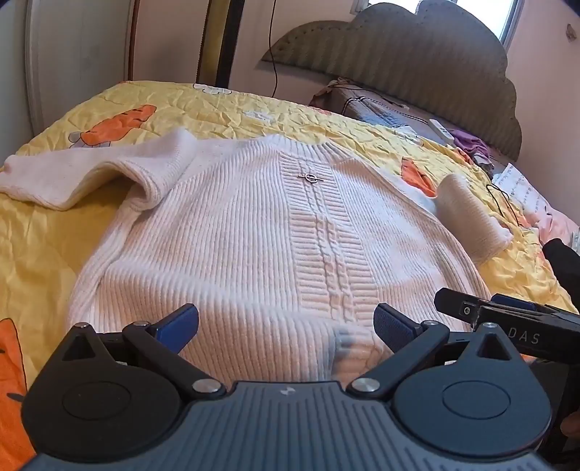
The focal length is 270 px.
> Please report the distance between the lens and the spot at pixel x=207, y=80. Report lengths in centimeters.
approximately 83 centimetres
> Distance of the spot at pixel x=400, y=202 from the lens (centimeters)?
approximately 40 centimetres
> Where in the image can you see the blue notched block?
can't see any blue notched block
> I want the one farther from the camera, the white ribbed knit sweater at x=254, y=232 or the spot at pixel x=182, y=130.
the spot at pixel x=182, y=130
